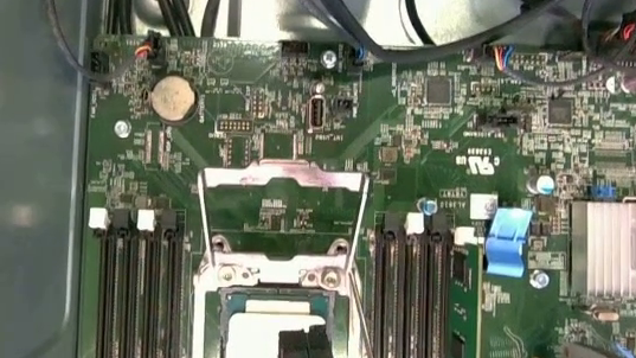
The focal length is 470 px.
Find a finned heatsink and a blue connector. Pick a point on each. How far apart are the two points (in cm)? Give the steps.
Finned heatsink: at (615, 235), depth: about 20.6 cm
Blue connector: at (507, 237), depth: about 21.3 cm
Difference across the image: about 4.5 cm
Depth difference = 21.3 - 20.6 = 0.7 cm
Total distance = sqrt(difference across the image^2 + depth difference^2) = sqrt(4.5^2 + 0.7^2) = 4.6 cm
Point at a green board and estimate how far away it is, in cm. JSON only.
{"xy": [412, 128], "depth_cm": 21.9}
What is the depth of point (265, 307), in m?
0.207
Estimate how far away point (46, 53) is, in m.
0.181
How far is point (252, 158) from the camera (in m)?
0.212
